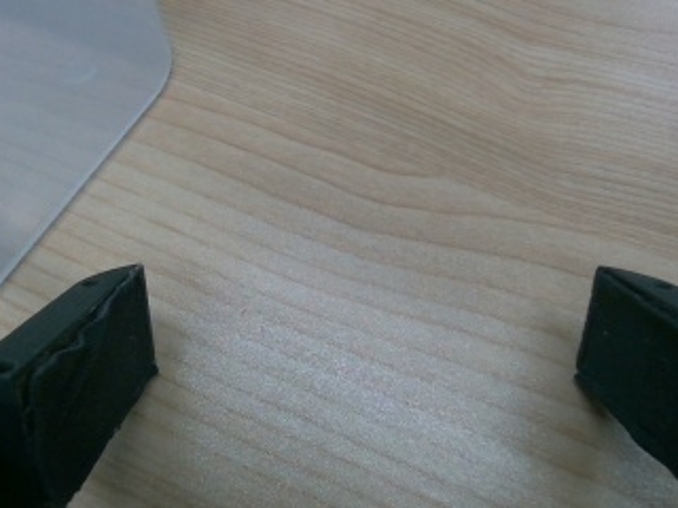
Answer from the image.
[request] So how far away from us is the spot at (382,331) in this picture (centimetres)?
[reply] 10.2cm
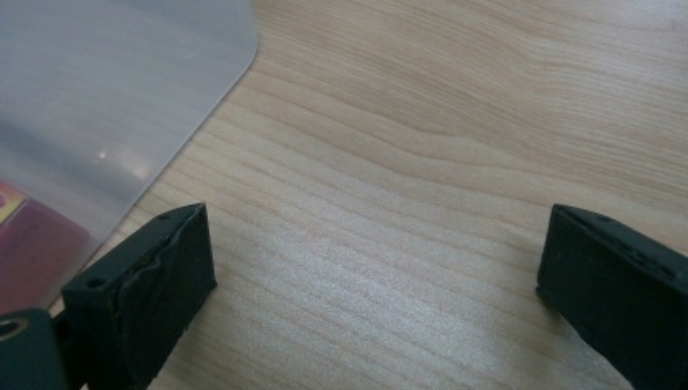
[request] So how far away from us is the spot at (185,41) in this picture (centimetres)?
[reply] 13.9cm
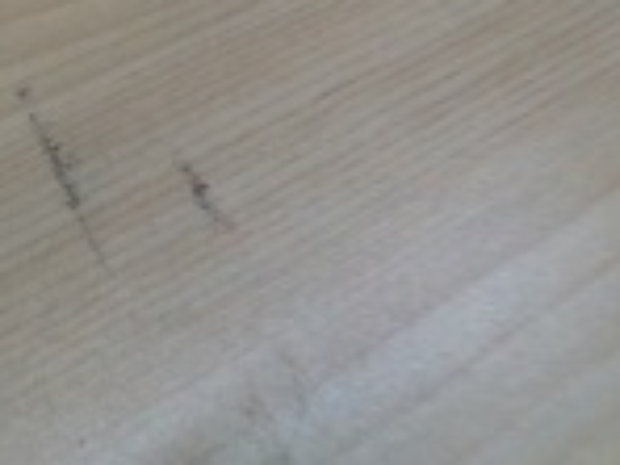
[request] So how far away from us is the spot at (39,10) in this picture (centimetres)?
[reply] 17.8cm
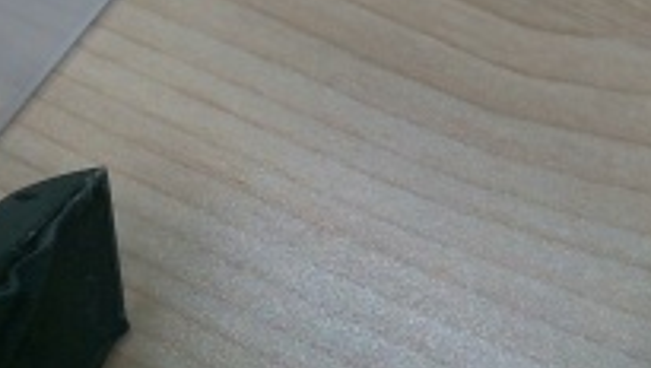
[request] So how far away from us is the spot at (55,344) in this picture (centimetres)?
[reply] 7.5cm
